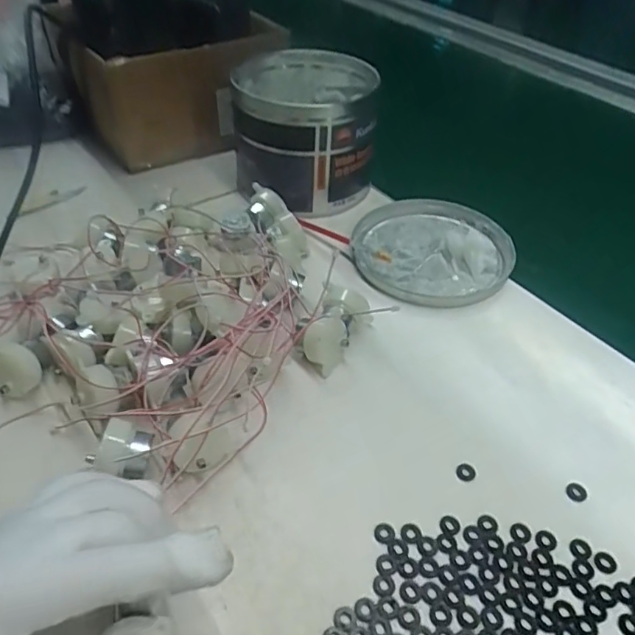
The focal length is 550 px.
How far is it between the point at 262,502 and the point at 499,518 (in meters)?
0.126

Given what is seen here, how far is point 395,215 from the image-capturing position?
0.495 meters

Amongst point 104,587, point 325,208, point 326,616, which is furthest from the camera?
point 325,208

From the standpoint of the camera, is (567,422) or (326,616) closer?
(326,616)

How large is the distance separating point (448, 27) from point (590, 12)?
37.2 cm

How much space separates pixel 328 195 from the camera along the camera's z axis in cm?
48.7

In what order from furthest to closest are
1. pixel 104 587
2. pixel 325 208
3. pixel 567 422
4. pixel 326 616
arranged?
pixel 325 208, pixel 567 422, pixel 326 616, pixel 104 587

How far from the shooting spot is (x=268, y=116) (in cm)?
44.6

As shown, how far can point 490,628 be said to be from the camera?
0.836 ft

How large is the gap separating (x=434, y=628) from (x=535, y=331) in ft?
0.737

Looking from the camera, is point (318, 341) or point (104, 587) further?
point (318, 341)

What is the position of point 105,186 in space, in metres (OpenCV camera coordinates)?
(-0.196, -0.122, 0.511)

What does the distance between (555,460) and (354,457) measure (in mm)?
117

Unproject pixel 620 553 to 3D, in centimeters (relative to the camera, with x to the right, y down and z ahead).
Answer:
(15.4, 12.0, 28.1)

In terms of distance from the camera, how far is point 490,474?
31.3 centimetres

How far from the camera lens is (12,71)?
0.564m

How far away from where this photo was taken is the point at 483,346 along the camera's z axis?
0.384 m

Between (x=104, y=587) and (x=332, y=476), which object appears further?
(x=332, y=476)

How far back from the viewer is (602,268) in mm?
865

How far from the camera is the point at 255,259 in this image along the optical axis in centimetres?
40.2

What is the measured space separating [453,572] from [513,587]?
29mm

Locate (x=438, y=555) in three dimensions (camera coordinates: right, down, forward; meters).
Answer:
(0.061, 0.120, 0.278)

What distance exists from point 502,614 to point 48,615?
0.644 ft
